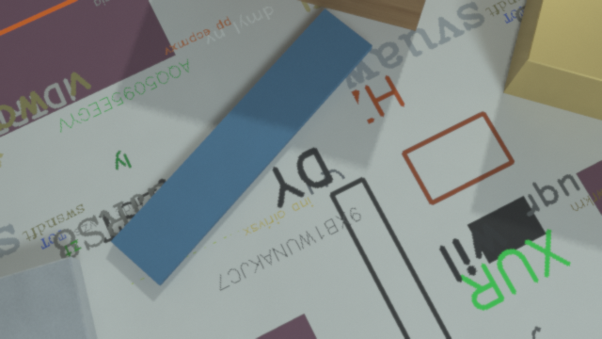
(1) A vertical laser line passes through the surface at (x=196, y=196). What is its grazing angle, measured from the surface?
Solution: Roughly 90 deg.
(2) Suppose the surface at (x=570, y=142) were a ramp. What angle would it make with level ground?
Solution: Roughly 0 deg.
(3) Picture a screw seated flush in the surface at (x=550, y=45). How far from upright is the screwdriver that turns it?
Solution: Roughly 0 deg.
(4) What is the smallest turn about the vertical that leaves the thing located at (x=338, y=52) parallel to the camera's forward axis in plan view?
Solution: Roughly 43 deg.
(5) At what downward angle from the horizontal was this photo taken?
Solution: Roughly 76 deg.
